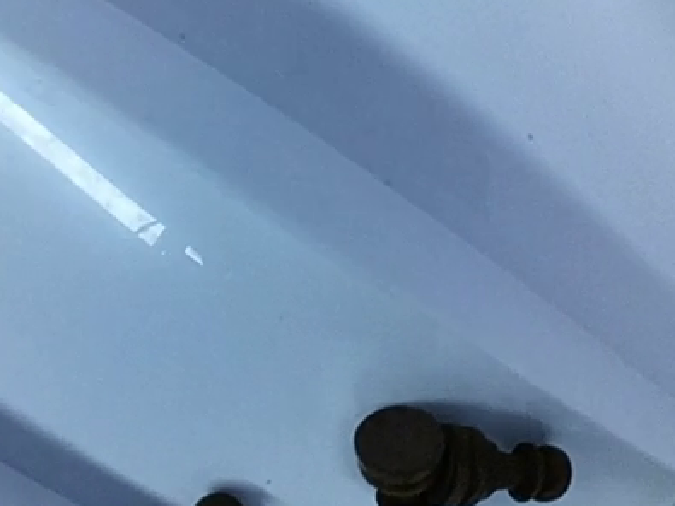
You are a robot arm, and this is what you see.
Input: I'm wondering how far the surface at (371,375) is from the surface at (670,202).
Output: 5.8 cm
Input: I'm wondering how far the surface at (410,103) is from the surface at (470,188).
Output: 1.6 cm
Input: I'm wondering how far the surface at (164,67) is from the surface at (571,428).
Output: 9.7 cm
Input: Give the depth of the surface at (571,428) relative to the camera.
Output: 10.4 cm
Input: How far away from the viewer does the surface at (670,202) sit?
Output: 8.4 cm
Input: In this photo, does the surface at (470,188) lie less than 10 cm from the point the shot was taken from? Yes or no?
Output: Yes
